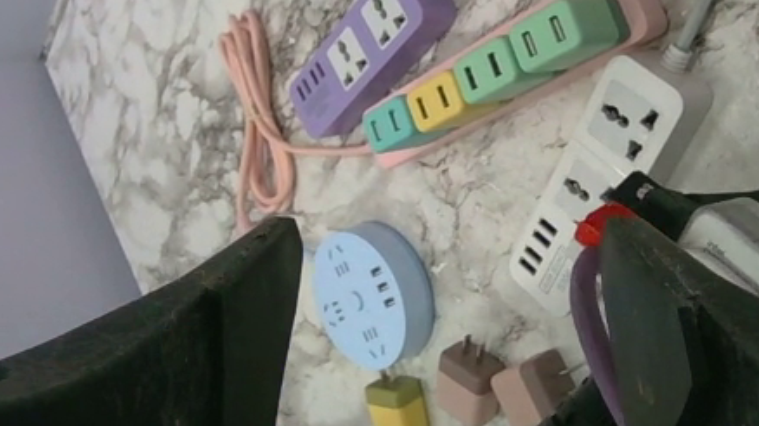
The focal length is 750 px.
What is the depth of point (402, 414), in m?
0.560
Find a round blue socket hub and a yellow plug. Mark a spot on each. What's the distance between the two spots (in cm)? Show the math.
Round blue socket hub: pixel (371, 283), depth ≈ 54.9 cm
Yellow plug: pixel (392, 395), depth ≈ 56.5 cm
Difference in the image plane ≈ 8.9 cm
Depth difference = 56.5 − 54.9 = 1.6 cm
Straight-line distance = √(difference in the image plane² + depth difference²) = √(8.9² + 1.6²) = 9.0 cm
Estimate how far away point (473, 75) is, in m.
0.394
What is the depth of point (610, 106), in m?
0.397
